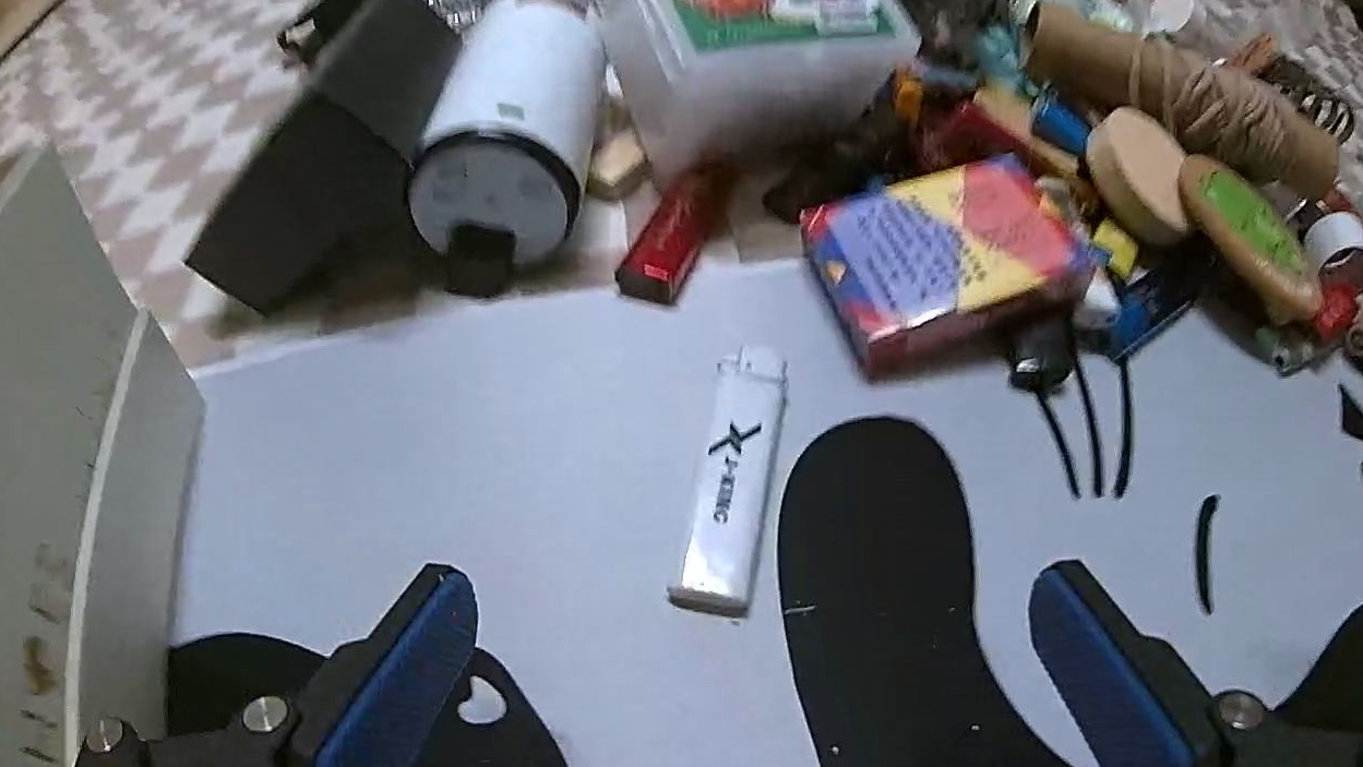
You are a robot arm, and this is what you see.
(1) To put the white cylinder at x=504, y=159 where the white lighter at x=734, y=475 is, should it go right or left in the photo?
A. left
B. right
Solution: B. right
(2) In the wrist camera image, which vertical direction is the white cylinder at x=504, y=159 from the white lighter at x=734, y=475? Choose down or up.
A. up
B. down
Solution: A. up
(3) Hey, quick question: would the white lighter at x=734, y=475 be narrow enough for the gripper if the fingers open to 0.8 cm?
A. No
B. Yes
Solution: A. No
